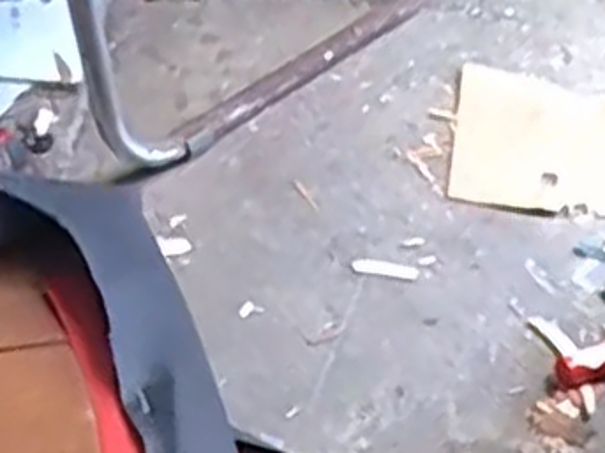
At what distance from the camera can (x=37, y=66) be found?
3.318 ft

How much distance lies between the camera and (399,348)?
2.805ft

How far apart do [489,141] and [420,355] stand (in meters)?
0.23

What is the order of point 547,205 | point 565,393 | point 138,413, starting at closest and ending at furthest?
1. point 138,413
2. point 565,393
3. point 547,205

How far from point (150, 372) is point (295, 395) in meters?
0.48

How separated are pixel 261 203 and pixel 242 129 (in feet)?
0.25

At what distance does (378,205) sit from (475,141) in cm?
11.5

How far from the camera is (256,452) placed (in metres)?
0.75

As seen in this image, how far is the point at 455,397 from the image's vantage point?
0.83 m

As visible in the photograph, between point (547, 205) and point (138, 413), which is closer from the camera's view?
point (138, 413)

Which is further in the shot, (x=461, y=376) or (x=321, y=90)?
(x=321, y=90)

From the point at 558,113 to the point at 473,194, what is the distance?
0.422ft

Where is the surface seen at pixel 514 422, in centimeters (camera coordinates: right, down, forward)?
(15.0, 13.9, 81.7)

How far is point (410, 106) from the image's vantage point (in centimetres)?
102.1

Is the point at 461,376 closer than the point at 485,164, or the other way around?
the point at 461,376

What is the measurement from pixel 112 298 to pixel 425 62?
28.71 inches

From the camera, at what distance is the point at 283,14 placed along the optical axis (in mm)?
1098

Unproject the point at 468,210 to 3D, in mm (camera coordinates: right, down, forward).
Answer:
(135, -13, 947)

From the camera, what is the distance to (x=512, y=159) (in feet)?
3.21

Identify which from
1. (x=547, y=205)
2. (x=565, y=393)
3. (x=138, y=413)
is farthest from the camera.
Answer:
(x=547, y=205)

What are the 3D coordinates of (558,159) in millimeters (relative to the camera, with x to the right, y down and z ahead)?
(215, -56, 982)

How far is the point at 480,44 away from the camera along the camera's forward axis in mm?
1079

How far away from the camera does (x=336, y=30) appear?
1080mm
